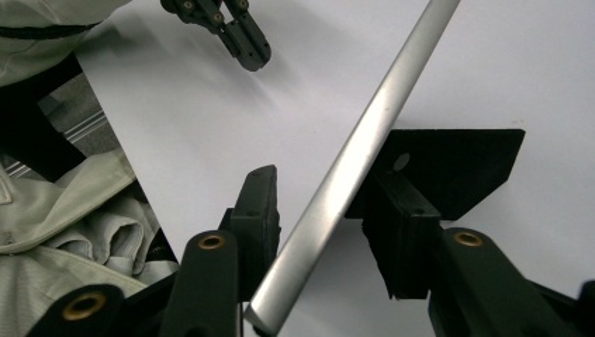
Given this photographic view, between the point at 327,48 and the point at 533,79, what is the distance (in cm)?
17.4

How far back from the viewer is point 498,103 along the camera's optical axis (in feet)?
0.768

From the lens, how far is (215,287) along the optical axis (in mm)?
56

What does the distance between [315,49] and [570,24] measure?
0.710ft

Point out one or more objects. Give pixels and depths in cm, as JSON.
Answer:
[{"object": "pale sleeve", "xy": [61, 211], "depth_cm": 30.8}]

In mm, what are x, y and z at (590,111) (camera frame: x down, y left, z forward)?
(-41, -210, 219)

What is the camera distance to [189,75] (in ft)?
1.048

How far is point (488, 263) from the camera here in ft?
0.202

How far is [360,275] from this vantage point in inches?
7.77

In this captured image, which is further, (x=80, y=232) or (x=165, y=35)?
(x=165, y=35)

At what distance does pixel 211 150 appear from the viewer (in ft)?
0.872

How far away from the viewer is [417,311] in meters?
0.184

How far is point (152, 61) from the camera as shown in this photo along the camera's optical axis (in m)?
0.344

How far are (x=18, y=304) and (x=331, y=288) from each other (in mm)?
242

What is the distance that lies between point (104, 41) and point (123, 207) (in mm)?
210

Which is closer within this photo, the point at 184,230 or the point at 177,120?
the point at 184,230

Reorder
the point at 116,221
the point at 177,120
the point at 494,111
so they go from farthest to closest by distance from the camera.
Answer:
the point at 116,221
the point at 177,120
the point at 494,111

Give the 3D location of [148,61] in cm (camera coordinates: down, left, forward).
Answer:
(-12.2, 16.9, 34.5)
